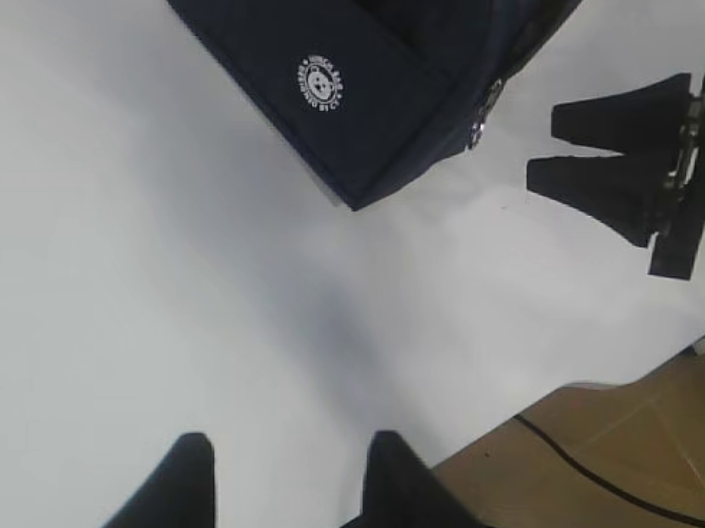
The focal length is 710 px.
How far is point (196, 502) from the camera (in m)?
0.096
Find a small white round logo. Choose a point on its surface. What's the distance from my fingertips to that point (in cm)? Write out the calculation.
Where the fingertips would meet: pixel (290, 482), depth ~ 12.0 cm
Small white round logo: pixel (317, 75), depth ~ 44.5 cm
Forward = object depth - fingertip depth = 44.5 - 12.0 = 32.5 cm
Right of the fingertips ~ 2.3 cm
Down from the fingertips ~ -17.0 cm
Straight-line distance = sqrt(forward**2 + right**2 + down**2) = sqrt(32.5**2 + 2.3**2 + (-17.0)**2) = 36.7 cm
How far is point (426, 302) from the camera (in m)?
0.494
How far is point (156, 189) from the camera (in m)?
0.474
